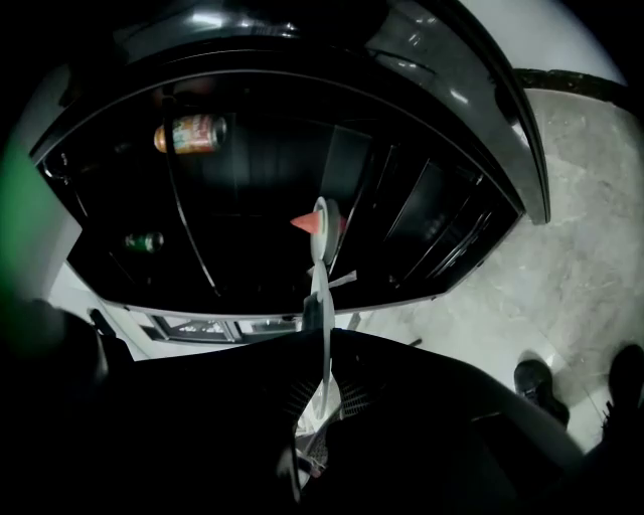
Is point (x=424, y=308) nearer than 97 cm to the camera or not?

yes

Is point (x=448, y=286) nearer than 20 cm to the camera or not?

no

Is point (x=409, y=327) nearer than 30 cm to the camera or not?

no

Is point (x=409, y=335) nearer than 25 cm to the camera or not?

no

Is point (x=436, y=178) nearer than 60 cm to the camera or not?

yes

